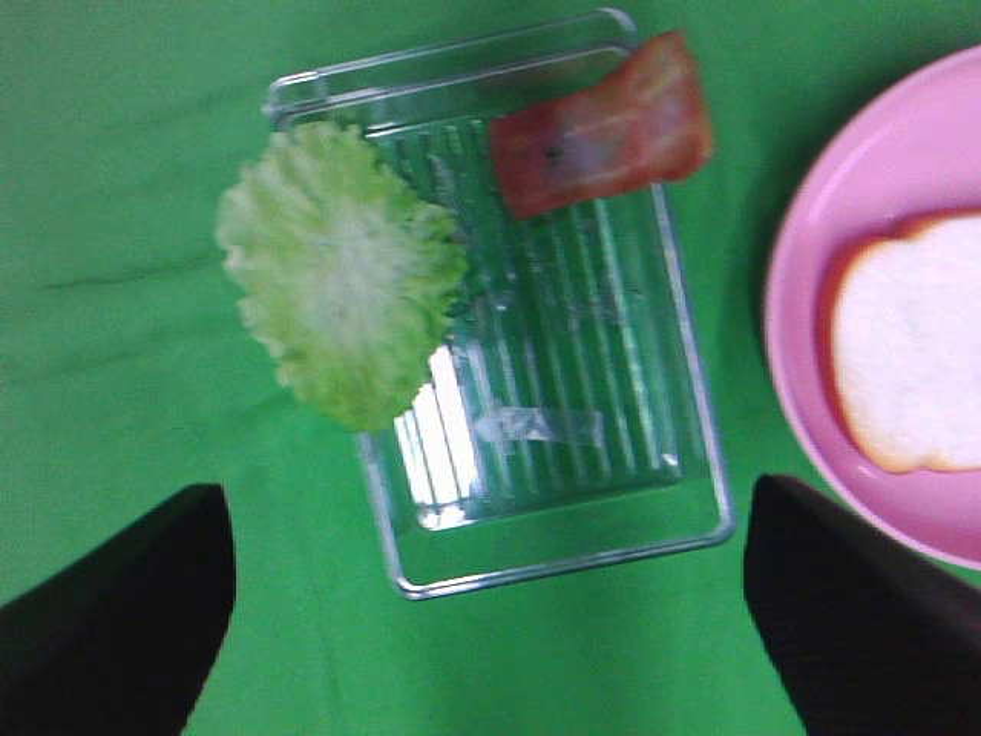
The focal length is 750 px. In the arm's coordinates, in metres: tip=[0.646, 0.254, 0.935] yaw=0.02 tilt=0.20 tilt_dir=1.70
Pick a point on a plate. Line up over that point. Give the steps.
Plate: pixel (799, 307)
Spot straight below the gripper: (489, 329)
Offset right in the image ≈ 0.127 m
Offset up in the image ≈ 0.013 m
Image right, in the arm's axes = (cos(yaw), sin(yaw)) = (cos(0.02), sin(0.02)) = (1.000, 0.020)
Image up, in the arm's axes = (-sin(yaw), cos(yaw)) = (-0.020, 1.000)
Move = offset right × image right + offset up × image up = 0.127 × (1.000, 0.020) + 0.013 × (-0.020, 1.000) = (0.127, 0.016) m
Goal = tip + move = (0.646, 0.254) + (0.127, 0.016) = (0.773, 0.270) m
Length of the move = √(0.127² + 0.016²) = 0.128 m
Lined up before moving (within 0.02 m)? 0.128 ≥ 0.02, so no
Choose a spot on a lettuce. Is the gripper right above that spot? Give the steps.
Lettuce: pixel (341, 292)
Spot straight below the gripper: (489, 329)
Offset right in the image ≈ -0.057 m
Offset up in the image ≈ 0.019 m
Image right, in the arm's axes = (cos(yaw), sin(yaw)) = (cos(0.02), sin(0.02)) = (1.000, 0.020)
Image up, in the arm's axes = (-sin(yaw), cos(yaw)) = (-0.020, 1.000)
Move = offset right × image right + offset up × image up = -0.057 × (1.000, 0.020) + 0.019 × (-0.020, 1.000) = (-0.057, 0.018) m
Goal = tip + move = (0.646, 0.254) + (-0.057, 0.018) = (0.589, 0.272) m
Length of the move = √((-0.057)² + 0.018²) = 0.060 m
Lined up (within 0.02 m)? 0.060 ≥ 0.02, so no
